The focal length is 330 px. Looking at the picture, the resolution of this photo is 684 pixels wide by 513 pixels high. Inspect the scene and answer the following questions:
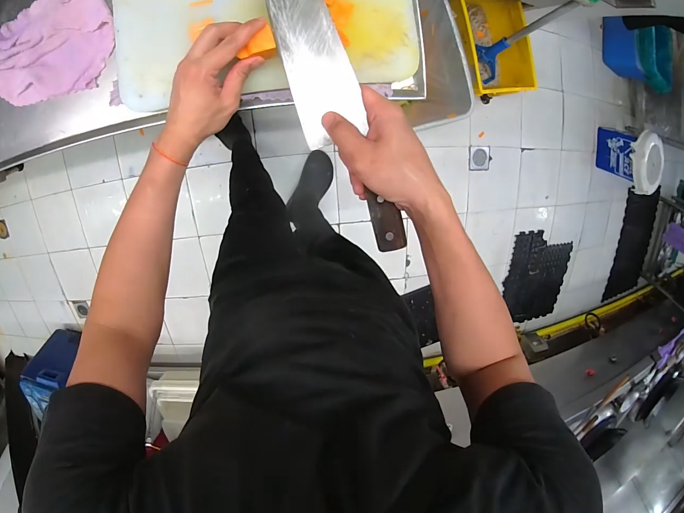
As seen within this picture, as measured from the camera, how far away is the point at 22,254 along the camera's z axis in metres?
1.174

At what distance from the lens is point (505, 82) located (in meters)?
1.013

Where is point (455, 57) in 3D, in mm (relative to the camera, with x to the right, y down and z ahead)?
(323, -518, 730)

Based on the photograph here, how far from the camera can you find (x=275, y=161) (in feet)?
3.916

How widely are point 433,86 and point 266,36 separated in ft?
2.553

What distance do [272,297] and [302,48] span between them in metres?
0.310

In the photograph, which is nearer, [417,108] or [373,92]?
[373,92]

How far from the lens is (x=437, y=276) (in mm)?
350

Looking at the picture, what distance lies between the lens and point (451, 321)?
13.90 inches

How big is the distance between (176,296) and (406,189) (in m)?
1.469

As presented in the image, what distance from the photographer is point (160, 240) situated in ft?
1.048

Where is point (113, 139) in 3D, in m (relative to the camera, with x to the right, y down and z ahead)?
(-0.900, -0.463, 1.024)

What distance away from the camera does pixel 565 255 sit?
1.727m

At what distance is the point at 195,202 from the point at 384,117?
1.164 meters

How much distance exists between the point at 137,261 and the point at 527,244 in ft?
5.865

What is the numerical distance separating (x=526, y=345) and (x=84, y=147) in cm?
242.1

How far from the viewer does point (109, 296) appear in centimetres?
27.4

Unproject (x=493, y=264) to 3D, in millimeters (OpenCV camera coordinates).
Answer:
(796, 49, 1603)

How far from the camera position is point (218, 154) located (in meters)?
1.180
